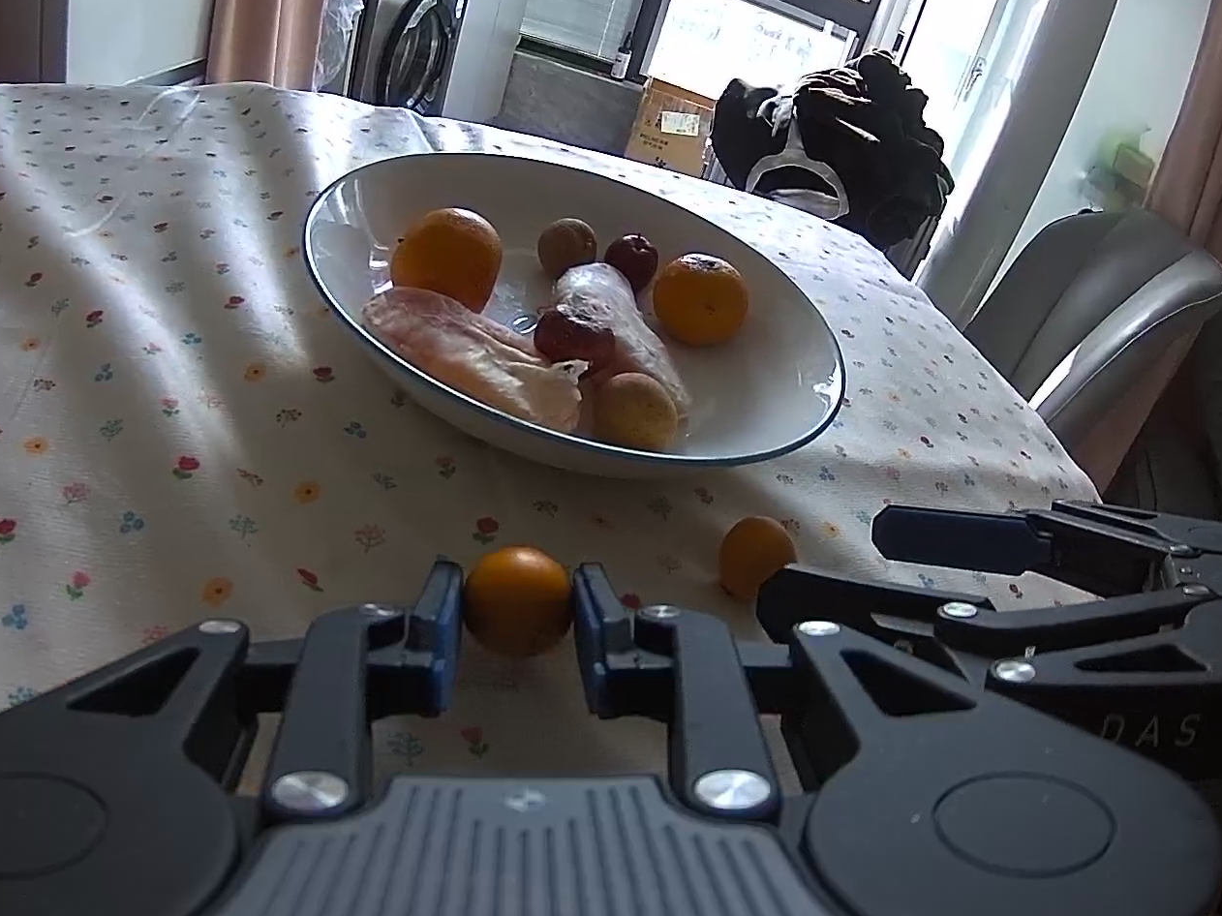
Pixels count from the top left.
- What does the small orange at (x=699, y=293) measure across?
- 4.1 cm
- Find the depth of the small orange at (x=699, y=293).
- 28.6 cm
